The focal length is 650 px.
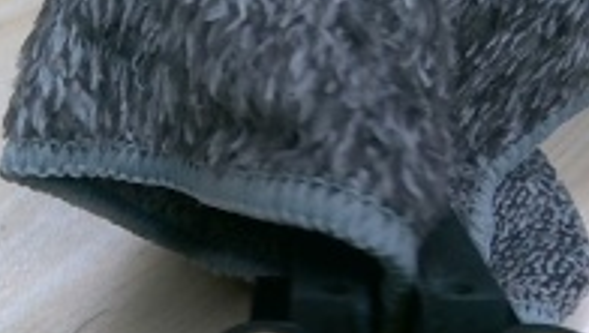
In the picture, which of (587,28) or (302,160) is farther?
(587,28)

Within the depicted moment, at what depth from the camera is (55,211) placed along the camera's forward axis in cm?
13.3

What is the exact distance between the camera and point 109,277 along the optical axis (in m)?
0.127

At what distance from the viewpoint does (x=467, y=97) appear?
0.332 feet

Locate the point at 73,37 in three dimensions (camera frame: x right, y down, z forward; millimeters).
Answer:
(-28, -17, 86)

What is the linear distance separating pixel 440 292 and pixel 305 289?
1.6 cm

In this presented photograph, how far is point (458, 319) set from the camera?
0.074m

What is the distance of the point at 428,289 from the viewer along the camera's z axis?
76mm

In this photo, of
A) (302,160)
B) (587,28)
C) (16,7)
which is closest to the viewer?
(302,160)

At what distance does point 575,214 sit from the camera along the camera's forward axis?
0.426 ft

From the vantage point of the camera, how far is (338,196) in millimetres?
76

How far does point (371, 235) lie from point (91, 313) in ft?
0.228

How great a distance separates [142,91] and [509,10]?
59 mm

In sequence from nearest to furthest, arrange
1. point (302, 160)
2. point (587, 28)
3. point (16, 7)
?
point (302, 160) → point (587, 28) → point (16, 7)

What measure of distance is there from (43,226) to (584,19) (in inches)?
4.36

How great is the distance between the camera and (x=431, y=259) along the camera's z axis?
3.21 inches

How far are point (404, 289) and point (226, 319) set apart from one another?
0.055 meters

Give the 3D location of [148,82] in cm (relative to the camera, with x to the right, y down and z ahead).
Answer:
(-1.8, -1.0, 8.3)

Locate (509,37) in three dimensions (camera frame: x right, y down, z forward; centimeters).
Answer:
(3.4, -2.0, 10.3)

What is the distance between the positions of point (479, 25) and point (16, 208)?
9.5 centimetres

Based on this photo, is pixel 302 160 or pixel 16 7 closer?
pixel 302 160

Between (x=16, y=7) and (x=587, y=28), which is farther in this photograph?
(x=16, y=7)

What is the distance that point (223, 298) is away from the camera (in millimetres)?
128
